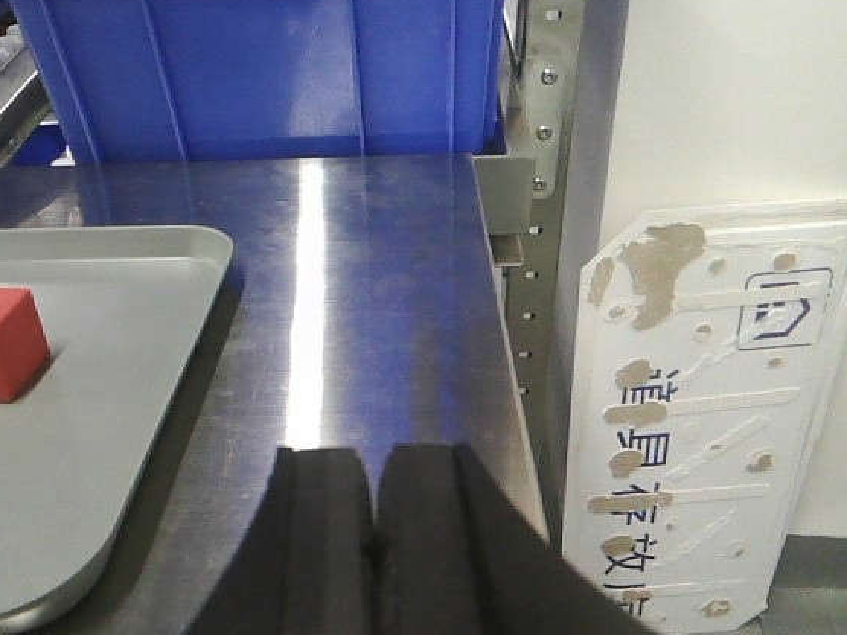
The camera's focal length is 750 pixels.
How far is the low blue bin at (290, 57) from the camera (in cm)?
51.3
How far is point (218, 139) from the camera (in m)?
0.558
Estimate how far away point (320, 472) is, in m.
0.101
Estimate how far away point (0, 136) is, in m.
0.667
